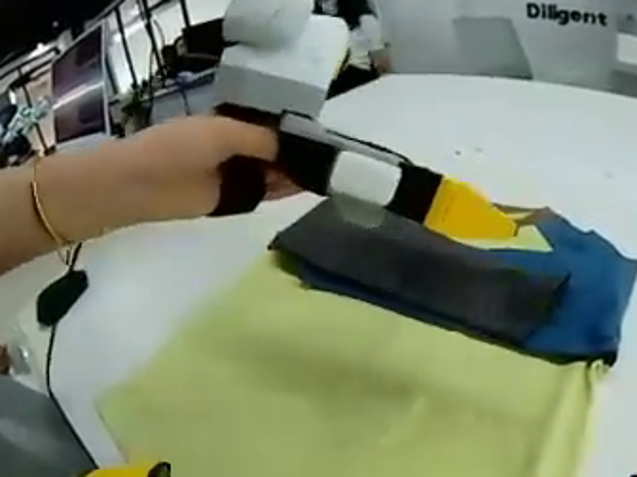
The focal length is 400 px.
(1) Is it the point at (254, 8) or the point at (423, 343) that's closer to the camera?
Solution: the point at (254, 8)
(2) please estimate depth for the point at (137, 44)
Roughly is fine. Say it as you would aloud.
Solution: five hundred thirteen centimetres
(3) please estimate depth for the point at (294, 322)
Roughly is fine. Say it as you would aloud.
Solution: thirty-four centimetres
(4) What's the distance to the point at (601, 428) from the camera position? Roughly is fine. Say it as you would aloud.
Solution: eighteen centimetres
